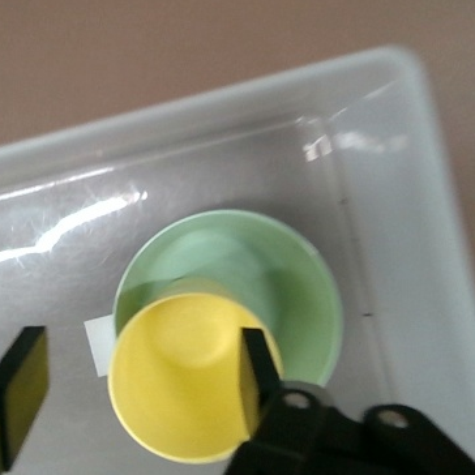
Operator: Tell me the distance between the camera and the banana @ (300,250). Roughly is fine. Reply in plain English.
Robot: The camera can't see the banana from here.
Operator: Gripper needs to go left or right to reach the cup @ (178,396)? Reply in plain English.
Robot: Right.
